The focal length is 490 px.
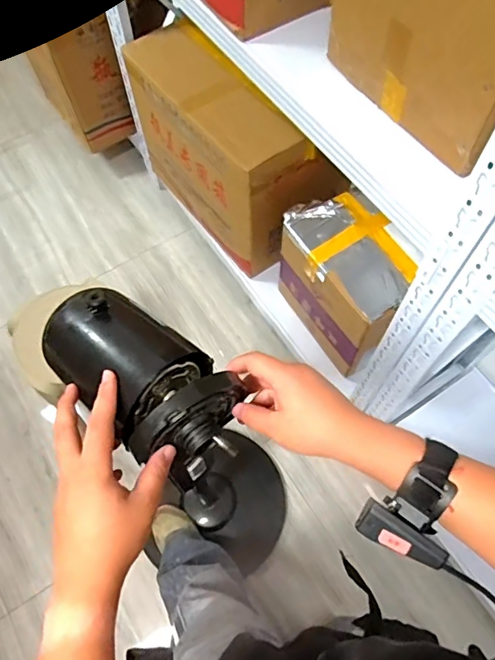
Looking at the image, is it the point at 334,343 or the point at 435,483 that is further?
the point at 334,343

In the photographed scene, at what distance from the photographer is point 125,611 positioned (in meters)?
1.244

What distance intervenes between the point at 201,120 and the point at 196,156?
0.107m

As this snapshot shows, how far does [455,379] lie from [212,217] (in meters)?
0.840

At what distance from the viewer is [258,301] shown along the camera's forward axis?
1511 mm

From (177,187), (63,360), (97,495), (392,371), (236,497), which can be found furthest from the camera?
(177,187)

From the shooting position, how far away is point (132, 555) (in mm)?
363

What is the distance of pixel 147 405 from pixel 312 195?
0.933 metres

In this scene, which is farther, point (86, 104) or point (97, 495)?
point (86, 104)

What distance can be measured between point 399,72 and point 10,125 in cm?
188.2

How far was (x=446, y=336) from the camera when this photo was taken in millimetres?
758

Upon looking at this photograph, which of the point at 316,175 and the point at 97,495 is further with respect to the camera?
the point at 316,175

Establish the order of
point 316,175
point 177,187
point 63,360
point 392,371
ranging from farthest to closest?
point 177,187
point 316,175
point 392,371
point 63,360

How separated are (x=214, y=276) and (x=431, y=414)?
83.1 centimetres

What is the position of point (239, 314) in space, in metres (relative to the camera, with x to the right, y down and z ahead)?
(-0.028, -0.054, 1.674)

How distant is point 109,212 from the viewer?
6.110ft

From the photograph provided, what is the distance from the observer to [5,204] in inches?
73.17

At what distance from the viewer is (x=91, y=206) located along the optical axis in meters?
1.873

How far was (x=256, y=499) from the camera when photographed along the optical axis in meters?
1.353

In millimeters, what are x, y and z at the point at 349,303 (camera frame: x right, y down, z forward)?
(233, -60, 1126)

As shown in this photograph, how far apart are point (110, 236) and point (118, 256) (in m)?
0.142

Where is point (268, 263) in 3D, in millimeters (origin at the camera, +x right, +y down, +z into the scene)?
(60, -188, 1395)

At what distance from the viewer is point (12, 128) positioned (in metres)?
2.042
